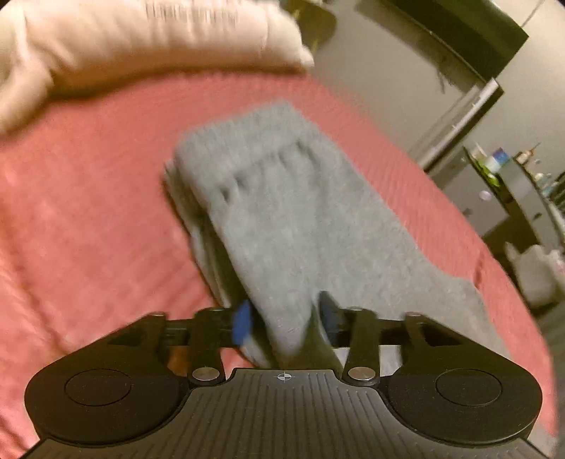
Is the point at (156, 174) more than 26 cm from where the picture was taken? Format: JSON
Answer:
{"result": false}
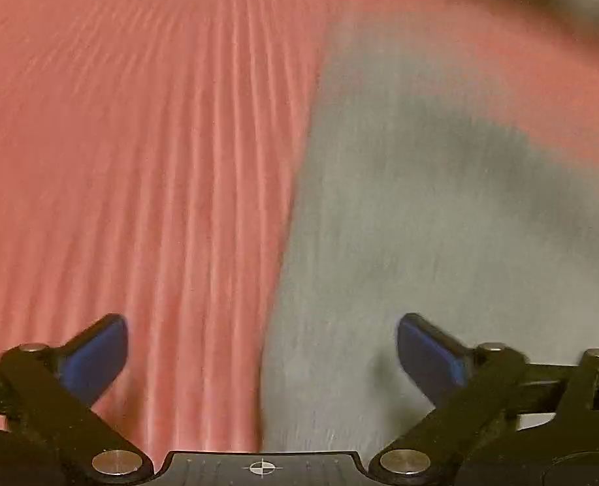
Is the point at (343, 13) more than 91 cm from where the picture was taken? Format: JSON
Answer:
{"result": false}
